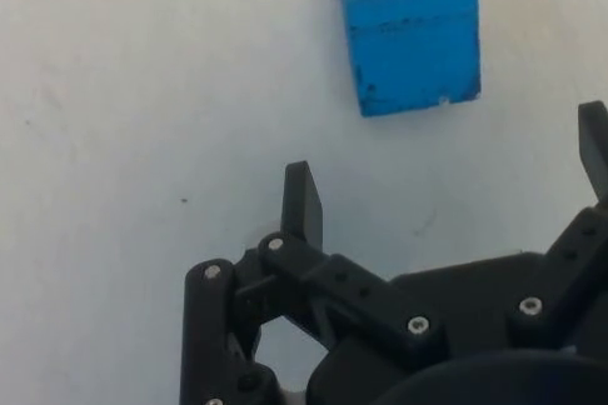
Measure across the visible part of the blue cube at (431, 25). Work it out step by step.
True span ≈ 4.9 cm
Endpoints: (348, 40), (478, 18)
Span in pixels = √((478 - 348)² + (40 - 18)²) = 132 px
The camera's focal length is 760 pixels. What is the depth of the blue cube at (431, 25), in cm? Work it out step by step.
Depth = focal length × true span / span in pixels = 760 × 4.9 / 132 = 28.2 cm
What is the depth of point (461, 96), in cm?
30.6
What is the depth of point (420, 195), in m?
0.390
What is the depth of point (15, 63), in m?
0.337
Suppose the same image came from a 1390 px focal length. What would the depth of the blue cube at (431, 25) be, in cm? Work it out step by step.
Depth = focal length × true span / span in pixels = 1390 × 4.9 / 132 = 51.6 cm
